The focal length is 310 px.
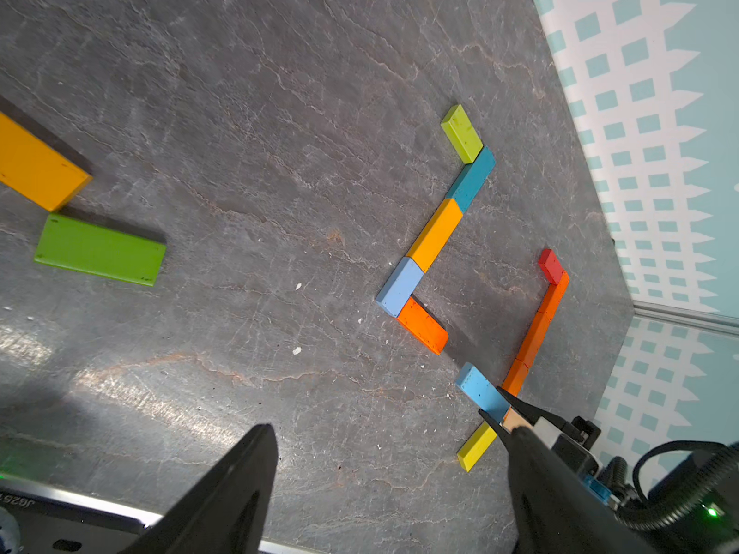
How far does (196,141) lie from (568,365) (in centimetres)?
72.5

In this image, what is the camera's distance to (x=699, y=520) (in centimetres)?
22.6

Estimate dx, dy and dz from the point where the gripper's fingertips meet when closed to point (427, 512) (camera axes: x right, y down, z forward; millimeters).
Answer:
(78, 266, 348)

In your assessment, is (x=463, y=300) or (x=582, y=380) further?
(x=582, y=380)

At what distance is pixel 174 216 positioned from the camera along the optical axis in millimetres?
244

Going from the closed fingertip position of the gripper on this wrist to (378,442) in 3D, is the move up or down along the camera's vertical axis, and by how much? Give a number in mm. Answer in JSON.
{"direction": "down", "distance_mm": 139}

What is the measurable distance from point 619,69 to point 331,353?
59.4 cm

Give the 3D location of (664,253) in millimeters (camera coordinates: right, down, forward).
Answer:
(674, -51, 661)

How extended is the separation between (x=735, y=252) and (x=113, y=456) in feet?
3.215

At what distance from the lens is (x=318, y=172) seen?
11.64 inches

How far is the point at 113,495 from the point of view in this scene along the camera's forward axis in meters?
0.249

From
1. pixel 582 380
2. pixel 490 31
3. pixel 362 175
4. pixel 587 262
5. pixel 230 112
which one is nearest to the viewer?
pixel 230 112

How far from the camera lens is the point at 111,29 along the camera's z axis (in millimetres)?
211

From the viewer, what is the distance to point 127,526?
25.5 centimetres

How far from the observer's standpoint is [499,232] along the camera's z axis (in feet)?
1.473

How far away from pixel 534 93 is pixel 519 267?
0.823 feet

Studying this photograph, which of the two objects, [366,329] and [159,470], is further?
[366,329]

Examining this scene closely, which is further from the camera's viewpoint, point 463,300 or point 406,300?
point 463,300

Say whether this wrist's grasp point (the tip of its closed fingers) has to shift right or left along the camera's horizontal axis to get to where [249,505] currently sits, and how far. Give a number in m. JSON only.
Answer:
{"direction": "left", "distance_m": 0.039}

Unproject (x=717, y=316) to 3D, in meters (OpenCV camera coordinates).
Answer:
(0.845, 0.092, 0.698)

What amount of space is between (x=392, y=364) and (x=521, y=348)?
27.2cm

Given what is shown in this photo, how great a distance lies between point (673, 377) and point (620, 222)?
386 mm

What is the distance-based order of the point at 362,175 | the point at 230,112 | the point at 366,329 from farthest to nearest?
the point at 366,329 > the point at 362,175 > the point at 230,112

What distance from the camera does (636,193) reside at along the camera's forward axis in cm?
59.5

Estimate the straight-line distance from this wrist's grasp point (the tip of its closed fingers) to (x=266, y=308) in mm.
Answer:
217

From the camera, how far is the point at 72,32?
203mm

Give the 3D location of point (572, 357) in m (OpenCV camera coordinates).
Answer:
(0.431, 0.158, 0.632)
